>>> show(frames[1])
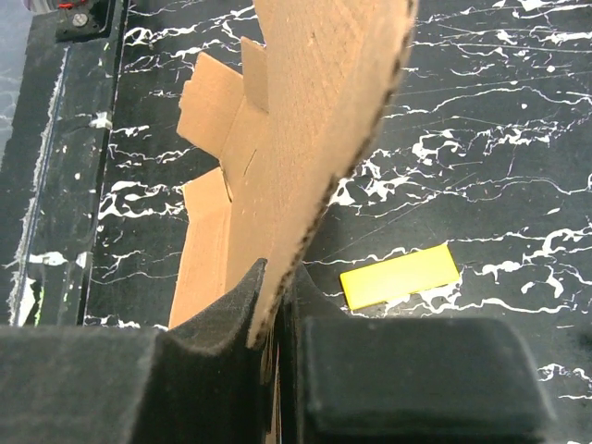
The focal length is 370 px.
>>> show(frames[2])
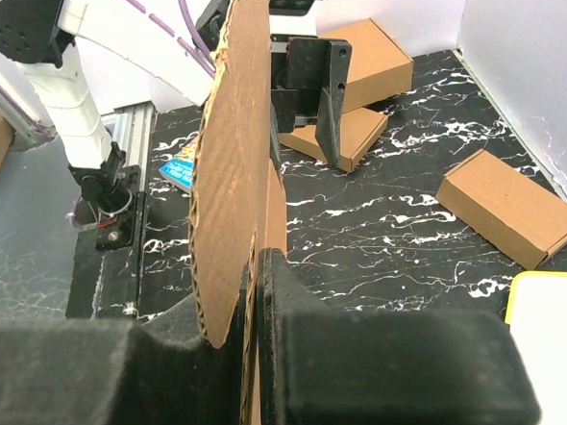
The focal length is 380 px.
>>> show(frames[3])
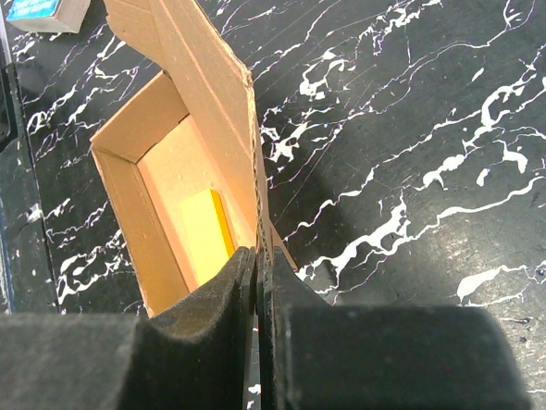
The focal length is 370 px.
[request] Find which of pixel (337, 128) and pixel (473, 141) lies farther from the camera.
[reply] Pixel (337, 128)
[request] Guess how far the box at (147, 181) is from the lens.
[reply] 341 mm
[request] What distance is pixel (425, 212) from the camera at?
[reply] 231 mm
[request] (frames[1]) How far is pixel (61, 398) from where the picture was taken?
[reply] 33 mm
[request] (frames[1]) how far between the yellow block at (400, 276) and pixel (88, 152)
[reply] 346 mm
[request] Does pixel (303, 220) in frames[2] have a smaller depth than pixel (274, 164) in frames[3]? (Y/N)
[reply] N
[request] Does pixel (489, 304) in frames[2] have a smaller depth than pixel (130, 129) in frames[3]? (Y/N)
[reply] N
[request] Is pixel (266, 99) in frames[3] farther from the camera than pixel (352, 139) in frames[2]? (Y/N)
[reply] N
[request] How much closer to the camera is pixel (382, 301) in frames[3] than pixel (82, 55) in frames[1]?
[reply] 208 mm
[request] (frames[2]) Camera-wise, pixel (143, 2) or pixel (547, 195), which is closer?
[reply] Pixel (547, 195)
